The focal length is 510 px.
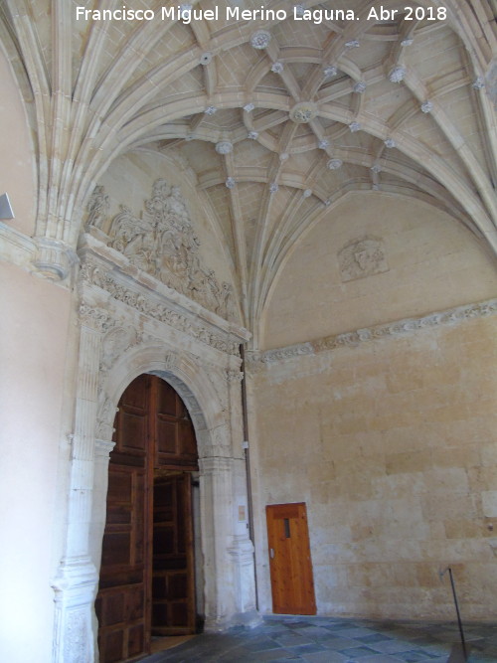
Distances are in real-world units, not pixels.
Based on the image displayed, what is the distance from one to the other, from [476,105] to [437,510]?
6683 millimetres

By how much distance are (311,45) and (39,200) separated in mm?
4932

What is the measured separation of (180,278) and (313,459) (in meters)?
4.19

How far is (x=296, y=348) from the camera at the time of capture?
1045cm

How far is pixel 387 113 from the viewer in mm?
9078

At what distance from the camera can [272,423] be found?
33.8 ft

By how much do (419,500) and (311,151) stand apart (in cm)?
684

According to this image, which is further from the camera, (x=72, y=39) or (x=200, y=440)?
(x=200, y=440)

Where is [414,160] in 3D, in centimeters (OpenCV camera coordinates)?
(303, -311, 932)

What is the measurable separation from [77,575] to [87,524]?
56cm

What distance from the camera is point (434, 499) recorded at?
27.6 ft

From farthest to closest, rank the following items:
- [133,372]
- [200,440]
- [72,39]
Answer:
[200,440], [133,372], [72,39]

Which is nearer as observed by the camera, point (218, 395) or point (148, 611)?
point (148, 611)

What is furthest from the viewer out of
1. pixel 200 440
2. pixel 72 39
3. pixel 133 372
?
pixel 200 440

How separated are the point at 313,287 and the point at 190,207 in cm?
304

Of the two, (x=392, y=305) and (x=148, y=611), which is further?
(x=392, y=305)

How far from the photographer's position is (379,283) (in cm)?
1009

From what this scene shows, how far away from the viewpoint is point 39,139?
6367 mm

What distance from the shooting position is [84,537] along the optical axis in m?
5.86

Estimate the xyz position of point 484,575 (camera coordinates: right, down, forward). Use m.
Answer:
(3.61, 3.72, 7.83)

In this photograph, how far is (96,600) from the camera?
642cm

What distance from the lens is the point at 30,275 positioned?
5.97 metres

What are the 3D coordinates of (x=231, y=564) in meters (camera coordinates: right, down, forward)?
(-0.29, 3.92, 8.62)
